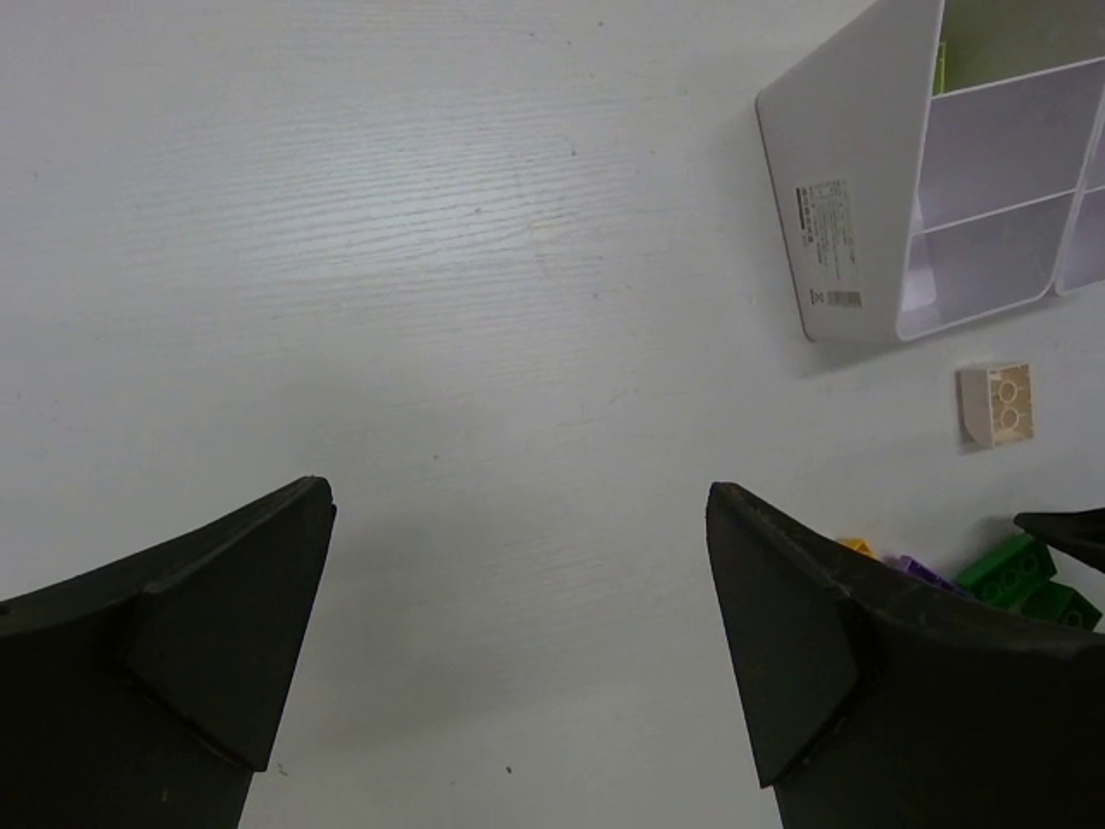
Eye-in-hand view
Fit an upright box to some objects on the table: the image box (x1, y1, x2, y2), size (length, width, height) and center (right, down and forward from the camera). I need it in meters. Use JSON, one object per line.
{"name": "beige toy block", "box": [958, 364, 1034, 449], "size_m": [0.048, 0.036, 0.023], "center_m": [0.266, -0.006, 0.410]}

